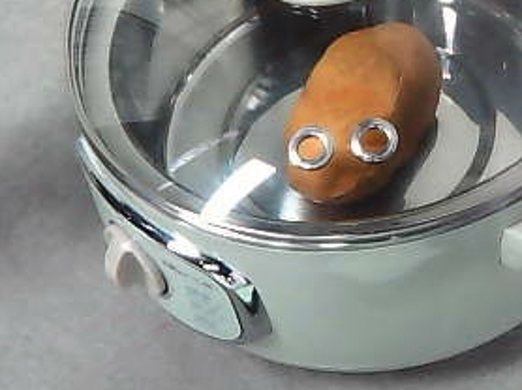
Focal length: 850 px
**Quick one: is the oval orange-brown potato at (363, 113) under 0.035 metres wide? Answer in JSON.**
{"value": false}

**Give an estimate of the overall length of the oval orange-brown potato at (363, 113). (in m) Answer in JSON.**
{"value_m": 0.090}

